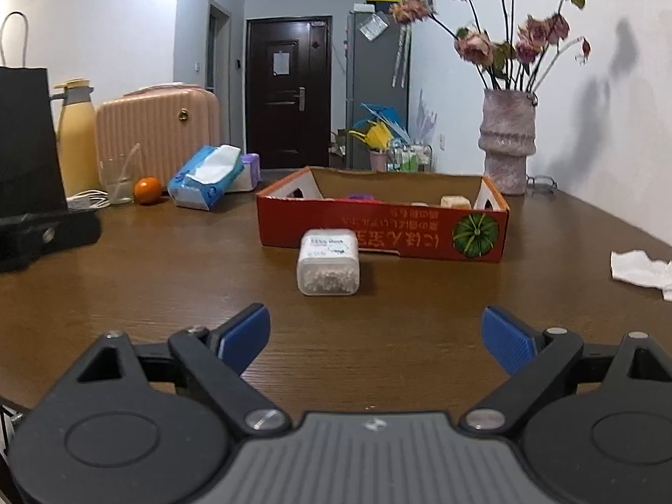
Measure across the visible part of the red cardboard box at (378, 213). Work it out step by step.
Real size ≈ 32.6 cm
Endpoints: (256, 207), (508, 220)
Size in pixels = sqrt((508 - 256)^2 + (220 - 207)^2) = 252 px
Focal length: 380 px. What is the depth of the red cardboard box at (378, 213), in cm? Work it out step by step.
Depth = focal length * real size / size in pixels = 380 * 32.6 / 252 = 49.2 cm
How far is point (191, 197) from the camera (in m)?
0.65
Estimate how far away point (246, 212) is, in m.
0.65
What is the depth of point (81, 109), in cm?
70.1
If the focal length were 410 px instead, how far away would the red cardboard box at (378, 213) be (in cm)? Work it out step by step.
Depth = focal length * real size / size in pixels = 410 * 32.6 / 252 = 53.0 cm
